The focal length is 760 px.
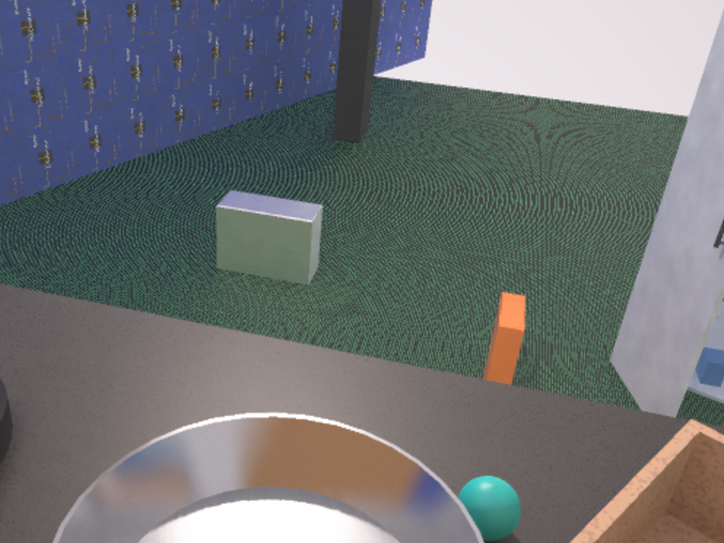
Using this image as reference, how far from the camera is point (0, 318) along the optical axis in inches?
25.54

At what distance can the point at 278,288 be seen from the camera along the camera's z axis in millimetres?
2528

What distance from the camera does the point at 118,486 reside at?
44.9cm

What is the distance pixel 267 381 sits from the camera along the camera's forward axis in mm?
609

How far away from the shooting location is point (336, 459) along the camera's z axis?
0.503 meters
